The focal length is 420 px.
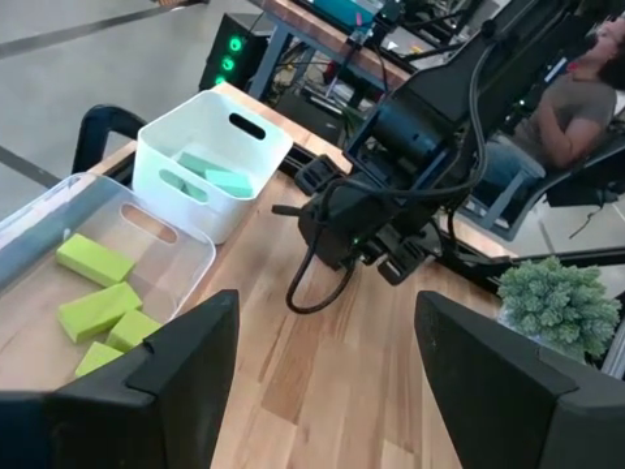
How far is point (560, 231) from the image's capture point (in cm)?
350.3

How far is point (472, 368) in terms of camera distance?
8.2cm

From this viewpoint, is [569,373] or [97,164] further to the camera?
[97,164]

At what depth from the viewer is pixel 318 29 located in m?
1.515

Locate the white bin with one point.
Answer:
[159, 164]

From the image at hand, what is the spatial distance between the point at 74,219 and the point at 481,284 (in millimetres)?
594

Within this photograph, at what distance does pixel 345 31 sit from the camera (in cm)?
158.5

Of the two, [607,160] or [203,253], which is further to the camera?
[607,160]

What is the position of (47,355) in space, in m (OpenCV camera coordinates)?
(-0.201, 0.091, 0.309)

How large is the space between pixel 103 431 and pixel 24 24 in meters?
2.817

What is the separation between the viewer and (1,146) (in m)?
1.513

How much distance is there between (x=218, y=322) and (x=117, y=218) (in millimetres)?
393

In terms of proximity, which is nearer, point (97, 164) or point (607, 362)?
point (97, 164)

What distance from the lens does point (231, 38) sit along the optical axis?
2303 mm

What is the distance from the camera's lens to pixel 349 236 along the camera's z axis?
0.406 m

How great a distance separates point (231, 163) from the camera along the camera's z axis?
0.589 meters

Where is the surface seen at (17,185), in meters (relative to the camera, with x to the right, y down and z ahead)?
(-1.024, -0.169, 1.417)

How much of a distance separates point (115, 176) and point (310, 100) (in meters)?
2.263
